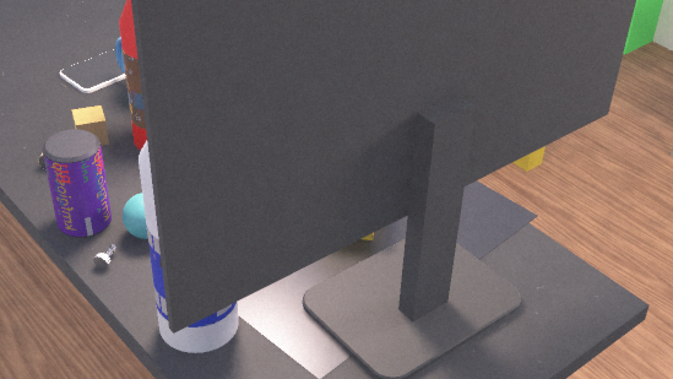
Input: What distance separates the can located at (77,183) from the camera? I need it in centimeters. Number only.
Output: 113.5
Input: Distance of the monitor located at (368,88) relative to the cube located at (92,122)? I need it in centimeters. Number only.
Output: 58.3
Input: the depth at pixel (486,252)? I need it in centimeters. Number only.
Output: 118.8
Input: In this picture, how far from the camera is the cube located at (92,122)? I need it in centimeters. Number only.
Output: 131.9
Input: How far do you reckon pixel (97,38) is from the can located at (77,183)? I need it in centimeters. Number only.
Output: 51.1
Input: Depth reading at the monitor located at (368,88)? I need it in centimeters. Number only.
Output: 86.3
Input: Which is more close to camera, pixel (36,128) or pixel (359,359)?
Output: pixel (359,359)
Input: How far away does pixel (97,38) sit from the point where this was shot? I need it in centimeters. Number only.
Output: 157.8
